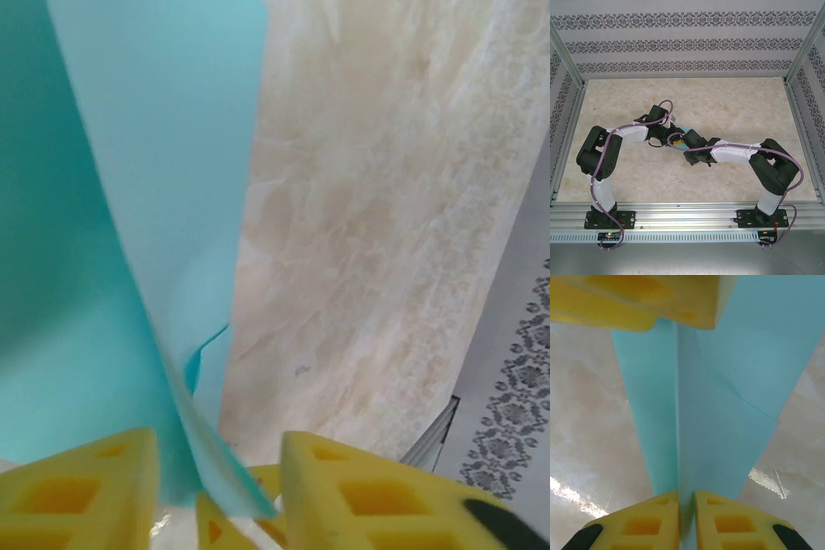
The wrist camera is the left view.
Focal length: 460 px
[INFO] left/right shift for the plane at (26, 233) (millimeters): left 40
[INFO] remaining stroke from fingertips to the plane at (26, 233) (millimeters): 20
